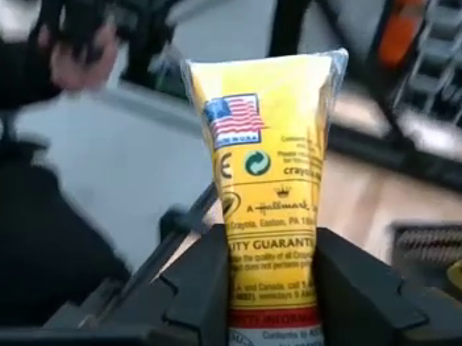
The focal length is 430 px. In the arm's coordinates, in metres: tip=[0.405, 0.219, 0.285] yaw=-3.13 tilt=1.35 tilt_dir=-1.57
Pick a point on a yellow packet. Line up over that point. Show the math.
Yellow packet: at (262, 99)
Spot straight below the gripper: (265, 240)
Gap right in the image ≈ -0.004 m
Gap up in the image ≈ 0.011 m
Image right, in the arm's axes = (cos(yaw), sin(yaw)) = (cos(-3.13), sin(-3.13)) = (-1.000, -0.012)
Image up, in the arm's axes = (-sin(yaw), cos(yaw)) = (0.012, -1.000)
Move = gap right × image right + gap up × image up = -0.004 × (-1.000, -0.012) + 0.011 × (0.012, -1.000) = (0.004, -0.011) m
Target = tip + move = (0.405, 0.219) + (0.004, -0.011) = (0.409, 0.208) m
Length of the move = √(0.004² + (-0.011)²) = 0.012 m
Lined up to begin with (within 0.02 m)? 0.012 < 0.02, so yes
